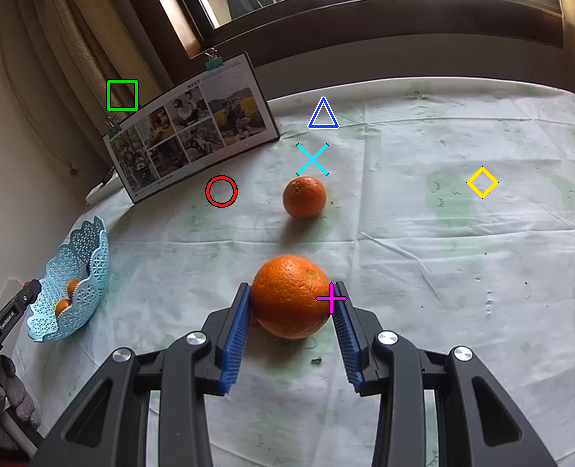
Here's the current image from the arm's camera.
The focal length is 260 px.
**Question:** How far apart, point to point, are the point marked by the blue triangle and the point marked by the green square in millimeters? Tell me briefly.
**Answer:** Looks like 711 mm.

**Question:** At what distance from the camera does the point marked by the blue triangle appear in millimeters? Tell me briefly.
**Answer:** Depth: 362 mm.

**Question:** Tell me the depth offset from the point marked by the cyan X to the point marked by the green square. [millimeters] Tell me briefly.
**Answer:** I'd say 338 mm.

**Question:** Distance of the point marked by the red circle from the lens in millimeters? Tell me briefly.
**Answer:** That's 318 mm.

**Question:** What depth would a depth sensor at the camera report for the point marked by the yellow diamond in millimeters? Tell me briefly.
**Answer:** It's about 180 mm away.

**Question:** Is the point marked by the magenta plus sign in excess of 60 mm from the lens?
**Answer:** Yes

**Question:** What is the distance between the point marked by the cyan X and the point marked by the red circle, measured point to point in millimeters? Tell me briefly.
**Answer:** That's roughly 122 mm.

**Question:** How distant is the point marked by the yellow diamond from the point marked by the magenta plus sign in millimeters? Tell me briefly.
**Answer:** Best guess: 185 mm.

